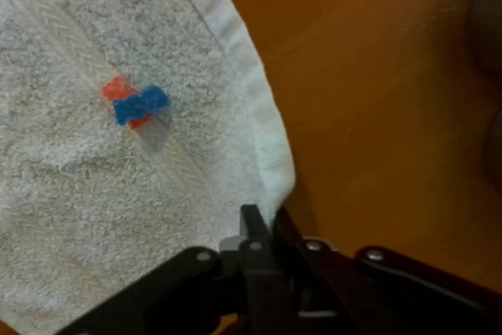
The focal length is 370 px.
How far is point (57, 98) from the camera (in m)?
0.19
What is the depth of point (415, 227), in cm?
21.4
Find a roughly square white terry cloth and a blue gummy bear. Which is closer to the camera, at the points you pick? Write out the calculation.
Roughly square white terry cloth: pixel (43, 199), depth ≈ 21.1 cm
Blue gummy bear: pixel (142, 104), depth ≈ 18.9 cm
Depths: 18.9 < 21.1
Answer: blue gummy bear
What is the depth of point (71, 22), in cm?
17.8
